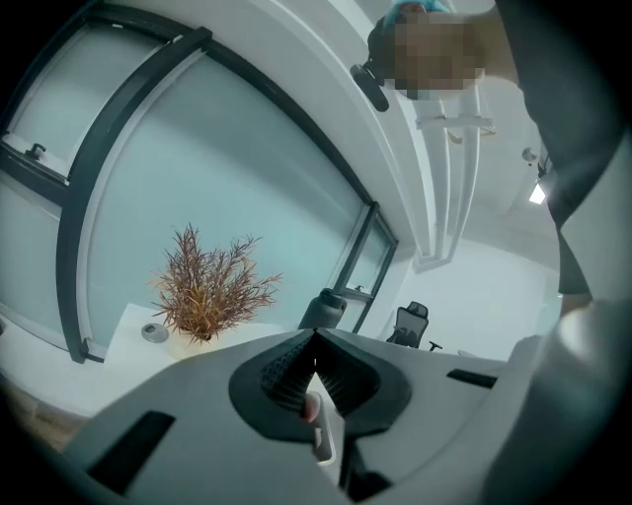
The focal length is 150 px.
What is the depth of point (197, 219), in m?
0.559
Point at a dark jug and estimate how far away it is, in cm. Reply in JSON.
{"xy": [322, 309], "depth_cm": 52.2}
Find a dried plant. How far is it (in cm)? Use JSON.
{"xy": [208, 286], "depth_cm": 22.7}
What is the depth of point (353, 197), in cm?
120.2
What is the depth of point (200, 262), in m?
0.244
